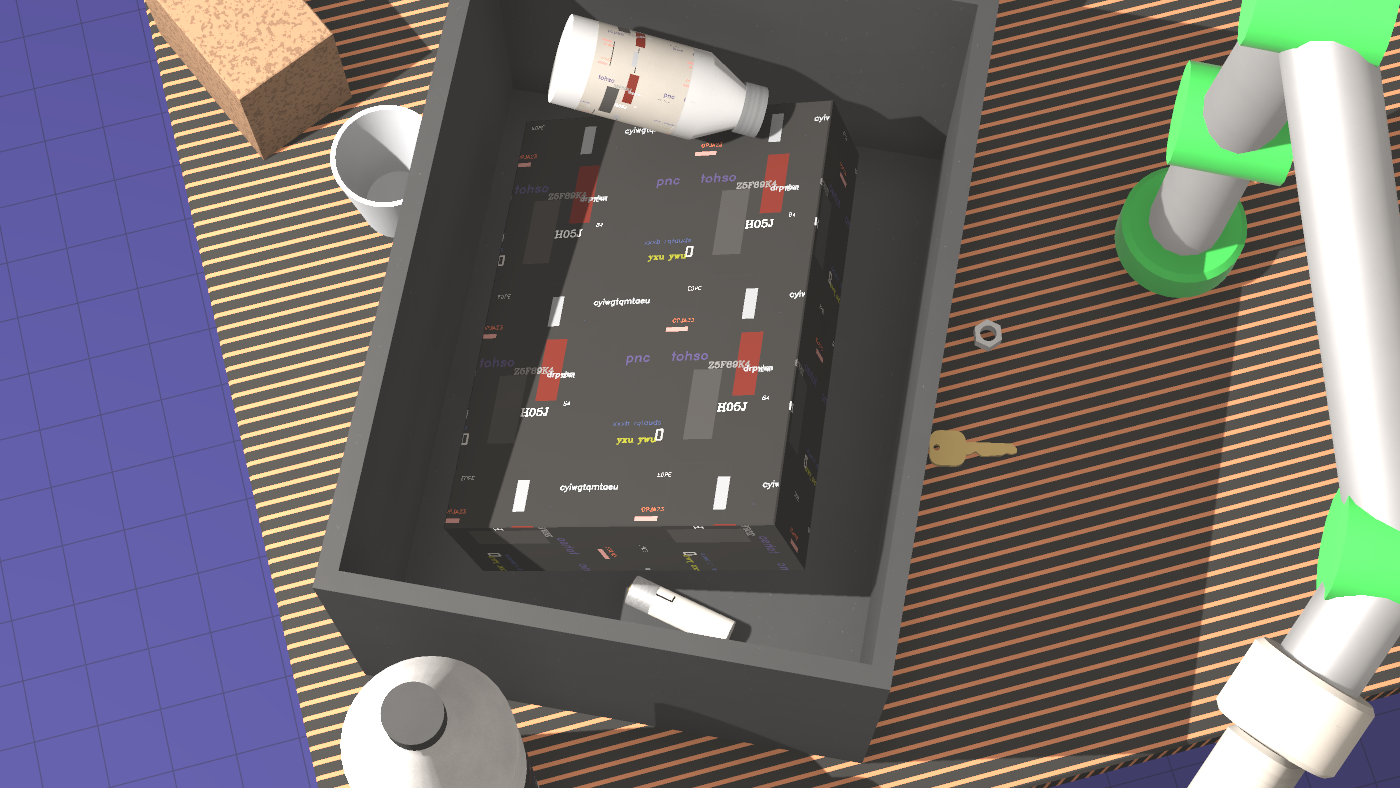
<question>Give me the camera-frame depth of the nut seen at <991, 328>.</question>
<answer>5.1 ft</answer>
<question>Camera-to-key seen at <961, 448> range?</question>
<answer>5.1 ft</answer>
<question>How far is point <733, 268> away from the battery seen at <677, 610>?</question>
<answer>0.7 ft</answer>
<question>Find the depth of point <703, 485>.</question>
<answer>4.5 ft</answer>
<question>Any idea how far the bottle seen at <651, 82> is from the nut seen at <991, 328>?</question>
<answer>0.9 ft</answer>
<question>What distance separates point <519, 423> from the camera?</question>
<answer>4.7 ft</answer>
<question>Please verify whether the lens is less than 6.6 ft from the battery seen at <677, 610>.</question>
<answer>Yes</answer>
